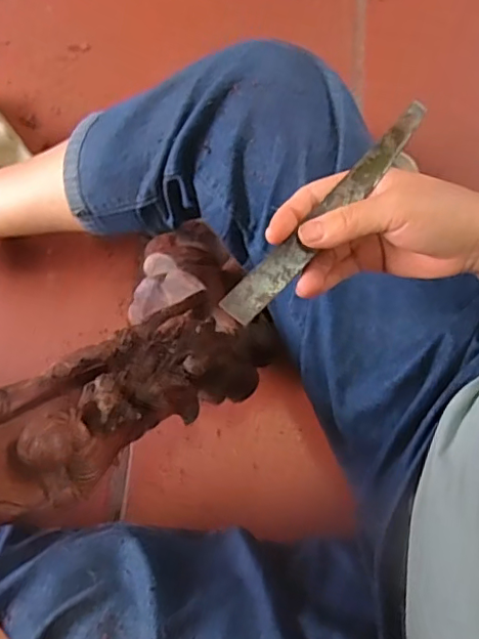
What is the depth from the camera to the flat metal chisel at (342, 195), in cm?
34.7
